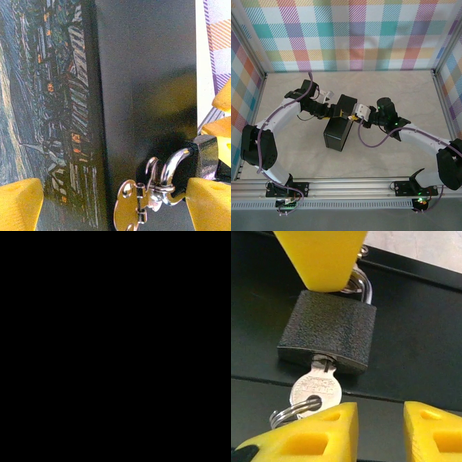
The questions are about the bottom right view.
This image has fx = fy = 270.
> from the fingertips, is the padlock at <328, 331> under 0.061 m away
yes
